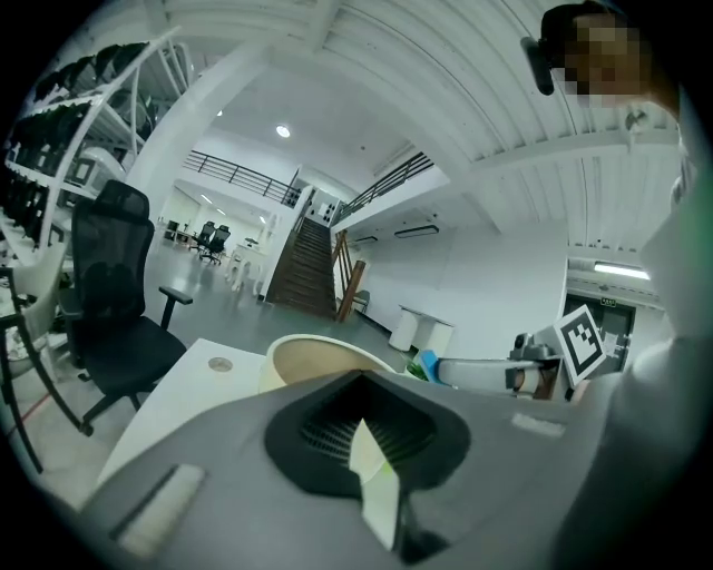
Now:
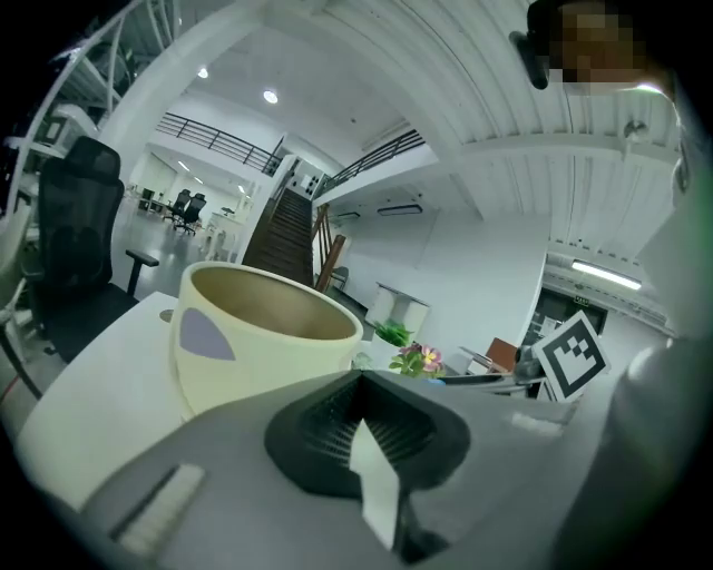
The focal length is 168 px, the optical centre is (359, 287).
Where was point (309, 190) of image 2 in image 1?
[326, 218]
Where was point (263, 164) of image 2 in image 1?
[281, 195]
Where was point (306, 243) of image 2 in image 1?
[327, 269]
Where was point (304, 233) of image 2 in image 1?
[324, 259]
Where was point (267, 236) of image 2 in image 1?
[290, 265]
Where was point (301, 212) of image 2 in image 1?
[320, 239]
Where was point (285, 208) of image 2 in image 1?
[305, 237]
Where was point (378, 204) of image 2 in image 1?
[394, 227]
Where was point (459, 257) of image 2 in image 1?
[480, 274]
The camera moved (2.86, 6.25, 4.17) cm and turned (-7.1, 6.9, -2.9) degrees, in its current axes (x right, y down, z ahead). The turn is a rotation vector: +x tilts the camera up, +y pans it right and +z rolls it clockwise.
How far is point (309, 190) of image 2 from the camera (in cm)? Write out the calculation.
Match in image 1: (326, 218)
Lens distortion: too large to triangulate
Estimated depth ≈ 560.2 cm
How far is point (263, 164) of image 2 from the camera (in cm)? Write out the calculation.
Match in image 1: (281, 195)
Lens distortion: too large to triangulate
Estimated depth ≈ 421.2 cm
